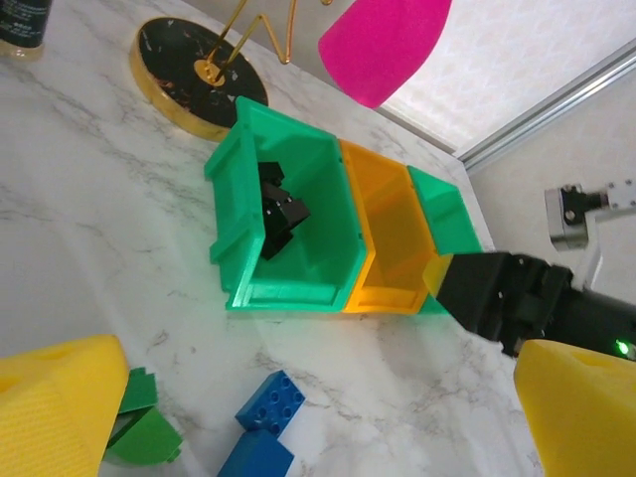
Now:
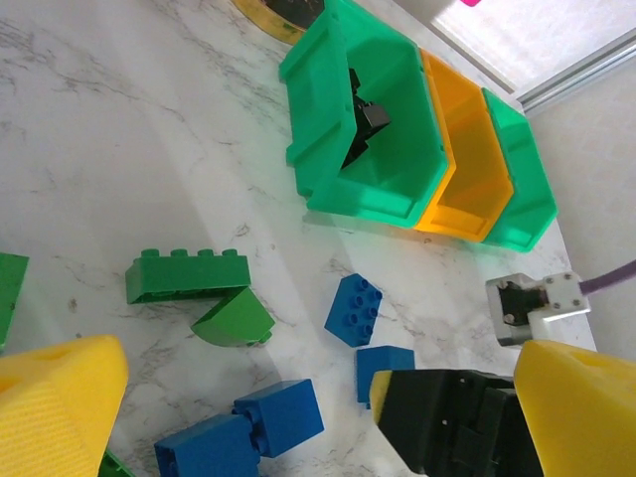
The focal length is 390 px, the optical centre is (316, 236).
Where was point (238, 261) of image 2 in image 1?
[146, 381]
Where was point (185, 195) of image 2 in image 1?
[98, 311]
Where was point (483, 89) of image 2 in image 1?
[408, 167]
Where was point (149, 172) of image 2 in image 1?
[60, 293]
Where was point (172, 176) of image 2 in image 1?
[85, 293]
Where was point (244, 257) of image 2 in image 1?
[152, 376]
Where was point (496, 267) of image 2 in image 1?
[441, 333]
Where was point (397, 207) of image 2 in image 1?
[321, 295]
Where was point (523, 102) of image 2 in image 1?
[464, 161]
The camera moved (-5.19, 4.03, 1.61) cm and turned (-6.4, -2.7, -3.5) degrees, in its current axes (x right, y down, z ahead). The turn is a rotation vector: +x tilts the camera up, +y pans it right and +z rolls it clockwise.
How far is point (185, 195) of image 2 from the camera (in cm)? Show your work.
In image 1: (98, 311)
Lens distortion: small
With the camera's turn undone = (98, 311) rotated by (6.4, 2.7, 3.5) degrees = (121, 253)
Shift in x = 121 − 185 = -64 px
Pixels from centre = 121 − 316 = -195 px
Depth = (focal length × move right − pixels from centre × move ahead) / shift = (390 × (-5.19) − (-195) × 1.61) / (-64) = (-2024.1 − (-313.95)) / (-64) = -1710.15 / (-64) = 26.7 cm
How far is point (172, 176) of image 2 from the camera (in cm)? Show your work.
In image 1: (85, 293)
Lens distortion: small
With the camera's turn undone = (85, 293) rotated by (6.4, 2.7, 3.5) degrees = (109, 235)
Shift in x = 109 − 172 = -63 px
Pixels from centre = 109 − 316 = -207 px
Depth = (focal length × move right − pixels from centre × move ahead) / shift = (390 × (-5.19) − (-207) × 1.61) / (-63) = (-2024.1 − (-333.27)) / (-63) = -1690.83 / (-63) = 26.8 cm
